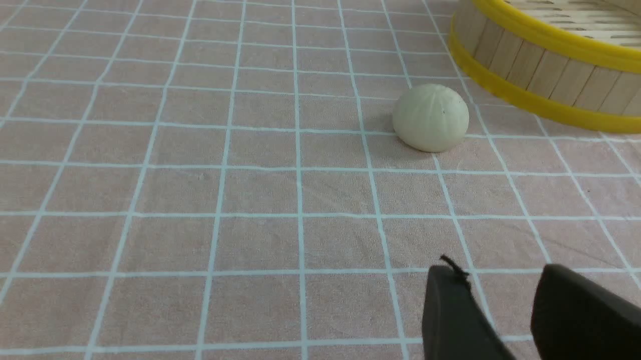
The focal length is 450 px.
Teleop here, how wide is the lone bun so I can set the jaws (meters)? The lone bun: about 0.051 metres.
